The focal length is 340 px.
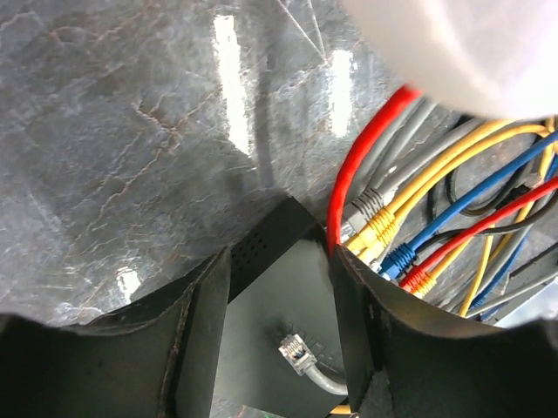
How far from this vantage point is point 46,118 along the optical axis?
102mm

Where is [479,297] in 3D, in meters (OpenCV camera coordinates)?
(0.227, 0.101, 0.393)

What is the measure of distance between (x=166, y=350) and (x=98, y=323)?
0.015 meters

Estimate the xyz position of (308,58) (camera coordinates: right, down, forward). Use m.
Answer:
(0.010, -0.061, 0.136)

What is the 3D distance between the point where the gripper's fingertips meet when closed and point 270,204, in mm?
28

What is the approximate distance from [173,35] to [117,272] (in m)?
0.095

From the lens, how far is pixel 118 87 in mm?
107

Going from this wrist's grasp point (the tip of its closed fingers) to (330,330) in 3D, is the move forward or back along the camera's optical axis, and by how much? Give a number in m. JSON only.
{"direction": "forward", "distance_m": 0.038}

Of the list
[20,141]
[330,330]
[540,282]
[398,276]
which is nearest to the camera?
[20,141]

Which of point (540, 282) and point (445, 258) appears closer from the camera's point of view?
point (445, 258)

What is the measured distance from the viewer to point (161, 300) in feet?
0.287

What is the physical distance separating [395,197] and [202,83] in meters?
0.115

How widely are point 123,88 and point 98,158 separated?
0.025m

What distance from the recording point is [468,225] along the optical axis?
0.295 meters

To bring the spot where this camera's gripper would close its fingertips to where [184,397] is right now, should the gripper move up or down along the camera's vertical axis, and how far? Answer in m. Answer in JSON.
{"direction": "down", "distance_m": 0.026}

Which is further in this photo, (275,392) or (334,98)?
(275,392)

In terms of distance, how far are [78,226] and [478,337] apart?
0.424ft

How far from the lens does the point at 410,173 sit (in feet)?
0.577

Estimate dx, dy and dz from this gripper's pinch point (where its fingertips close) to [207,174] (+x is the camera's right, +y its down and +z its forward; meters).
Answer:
(-0.029, -0.033, -0.009)

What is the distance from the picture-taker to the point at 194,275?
0.109 m

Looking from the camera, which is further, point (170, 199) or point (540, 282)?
point (540, 282)

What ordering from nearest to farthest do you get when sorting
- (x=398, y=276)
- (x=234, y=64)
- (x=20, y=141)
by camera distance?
(x=20, y=141) < (x=234, y=64) < (x=398, y=276)

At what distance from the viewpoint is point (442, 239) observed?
232 millimetres

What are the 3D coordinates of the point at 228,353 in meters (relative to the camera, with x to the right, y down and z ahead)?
(-0.026, 0.068, 0.162)

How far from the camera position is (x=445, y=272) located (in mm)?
325

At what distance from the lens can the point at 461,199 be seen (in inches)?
8.37

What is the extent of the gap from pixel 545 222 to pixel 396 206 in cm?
34.1
